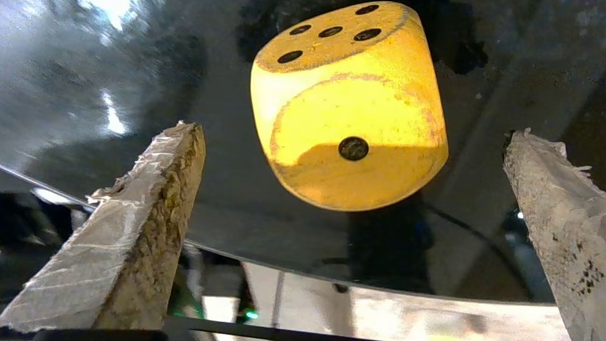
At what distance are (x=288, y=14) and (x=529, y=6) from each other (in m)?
0.086

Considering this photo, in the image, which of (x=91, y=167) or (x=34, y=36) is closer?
(x=34, y=36)

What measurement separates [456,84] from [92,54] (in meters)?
0.139

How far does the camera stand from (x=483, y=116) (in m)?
0.154

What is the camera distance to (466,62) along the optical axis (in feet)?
0.494

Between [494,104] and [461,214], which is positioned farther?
[461,214]

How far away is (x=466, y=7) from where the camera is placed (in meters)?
0.141

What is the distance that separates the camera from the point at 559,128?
0.153 metres

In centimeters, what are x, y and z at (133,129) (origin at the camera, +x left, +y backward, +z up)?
(7.0, -16.8, 1.7)

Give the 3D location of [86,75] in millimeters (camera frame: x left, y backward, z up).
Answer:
(83, -156, 37)

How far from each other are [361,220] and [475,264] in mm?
67

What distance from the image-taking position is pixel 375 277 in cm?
21.6

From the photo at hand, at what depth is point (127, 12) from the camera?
0.467 feet

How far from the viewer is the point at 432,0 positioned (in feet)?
0.462

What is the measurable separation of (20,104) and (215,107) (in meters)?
0.080

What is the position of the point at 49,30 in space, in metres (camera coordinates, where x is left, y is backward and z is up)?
(0.092, -0.148, 0.051)

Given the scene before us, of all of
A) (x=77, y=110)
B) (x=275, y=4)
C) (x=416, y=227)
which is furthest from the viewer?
(x=416, y=227)

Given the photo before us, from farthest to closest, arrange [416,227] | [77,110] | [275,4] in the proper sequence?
[416,227]
[77,110]
[275,4]

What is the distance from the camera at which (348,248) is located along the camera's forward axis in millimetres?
206

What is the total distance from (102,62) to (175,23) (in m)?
0.034

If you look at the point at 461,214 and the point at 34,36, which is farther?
the point at 461,214

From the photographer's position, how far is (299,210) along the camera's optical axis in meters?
0.194

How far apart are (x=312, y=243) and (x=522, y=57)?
0.128 m
